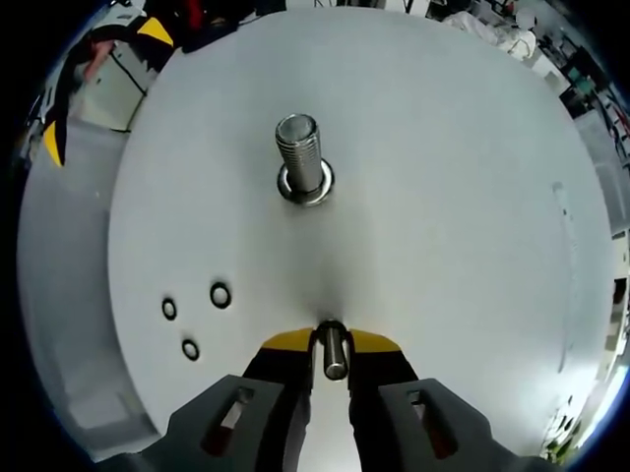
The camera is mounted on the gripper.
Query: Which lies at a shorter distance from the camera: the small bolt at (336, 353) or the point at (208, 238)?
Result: small bolt at (336, 353)
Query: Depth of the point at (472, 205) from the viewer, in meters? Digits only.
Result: 0.136
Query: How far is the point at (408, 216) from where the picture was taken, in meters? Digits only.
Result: 0.136
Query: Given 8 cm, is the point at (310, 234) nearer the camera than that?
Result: Nope
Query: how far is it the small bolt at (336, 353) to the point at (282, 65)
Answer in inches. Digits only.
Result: 10.4
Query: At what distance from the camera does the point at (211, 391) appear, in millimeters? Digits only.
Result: 50
